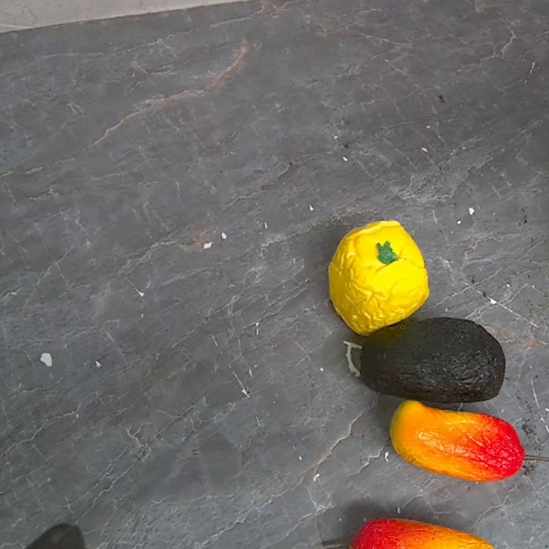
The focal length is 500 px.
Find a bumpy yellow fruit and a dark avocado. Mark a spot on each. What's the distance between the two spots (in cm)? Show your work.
Bumpy yellow fruit: pixel (379, 283), depth ≈ 31.3 cm
Dark avocado: pixel (427, 359), depth ≈ 30.6 cm
Offset in the image plane ≈ 5.3 cm
Depth offset = 31.3 − 30.6 = 0.7 cm
Total distance = √(offset in the image plane² + depth offset²) = √(5.3² + 0.7²) = 5.3 cm
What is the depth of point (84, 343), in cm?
33.7
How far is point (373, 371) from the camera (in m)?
0.32
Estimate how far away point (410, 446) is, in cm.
29.5
